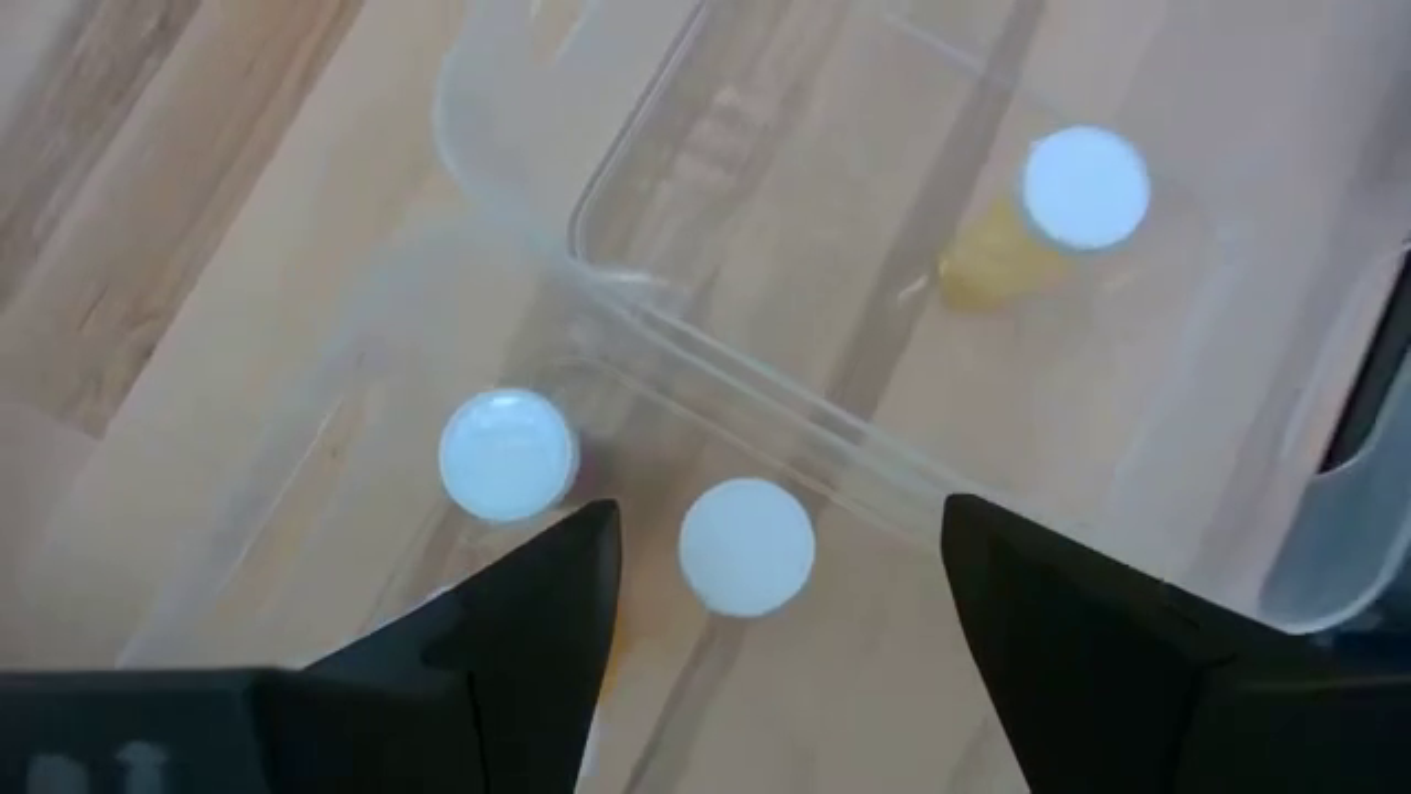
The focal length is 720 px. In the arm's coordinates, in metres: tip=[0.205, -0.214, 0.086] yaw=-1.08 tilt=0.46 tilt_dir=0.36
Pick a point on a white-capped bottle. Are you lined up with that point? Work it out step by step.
White-capped bottle: at (746, 548)
Where the gripper would land: (754, 519)
Offset right in the picture ≈ -0.002 m
Offset up in the picture ≈ -0.006 m
Picture right, in the arm's axes = (cos(yaw), sin(yaw)) = (cos(-1.08), sin(-1.08)) = (0.471, -0.882)
Picture up, in the arm's axes = (-sin(yaw), cos(yaw)) = (0.882, 0.471)
Move = offset right · picture right + offset up · picture up = -0.002 · (0.471, -0.882) + (-0.006) · (0.882, 0.471) = (-0.006, -0.001) m
Target = tip + move = (0.205, -0.214) + (-0.006, -0.001) = (0.199, -0.215) m
Length of the move = √((-0.006)² + (-0.001)²) = 0.006 m
Lined up (within 0.02 m)? 0.006 < 0.02, so yes
